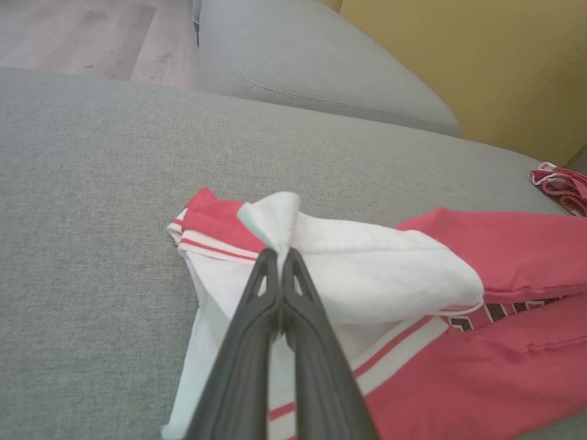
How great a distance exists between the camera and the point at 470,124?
74.7cm

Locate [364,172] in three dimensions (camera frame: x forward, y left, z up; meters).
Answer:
(0.298, -0.069, 0.047)

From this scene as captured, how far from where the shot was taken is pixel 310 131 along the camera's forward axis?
0.34 metres

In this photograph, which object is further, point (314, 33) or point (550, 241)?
point (314, 33)

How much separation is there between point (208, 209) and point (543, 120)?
79.2 cm

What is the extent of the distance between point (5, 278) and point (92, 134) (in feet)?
0.44

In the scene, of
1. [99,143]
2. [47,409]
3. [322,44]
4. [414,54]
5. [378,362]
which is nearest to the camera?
[47,409]

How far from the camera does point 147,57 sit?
1262mm

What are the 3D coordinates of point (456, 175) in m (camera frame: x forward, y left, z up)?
(0.356, -0.190, 0.051)

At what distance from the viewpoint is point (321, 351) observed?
2.55 inches

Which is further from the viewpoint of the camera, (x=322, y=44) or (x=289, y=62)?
(x=322, y=44)

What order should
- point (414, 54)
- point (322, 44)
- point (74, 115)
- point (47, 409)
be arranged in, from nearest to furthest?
point (47, 409)
point (74, 115)
point (322, 44)
point (414, 54)

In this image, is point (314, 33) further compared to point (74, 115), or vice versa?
point (314, 33)

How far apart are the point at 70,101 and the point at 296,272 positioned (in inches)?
11.48

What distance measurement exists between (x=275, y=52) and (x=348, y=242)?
0.58 metres

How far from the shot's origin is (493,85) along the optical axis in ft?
2.30

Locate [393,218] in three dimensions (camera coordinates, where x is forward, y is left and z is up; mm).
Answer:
(256, -84, 1)

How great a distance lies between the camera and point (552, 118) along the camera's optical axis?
0.66 meters

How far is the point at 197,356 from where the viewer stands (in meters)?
0.13

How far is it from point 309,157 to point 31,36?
150.2cm

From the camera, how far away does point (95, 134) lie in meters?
0.23

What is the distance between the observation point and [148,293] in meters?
0.15

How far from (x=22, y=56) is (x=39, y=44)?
138 mm
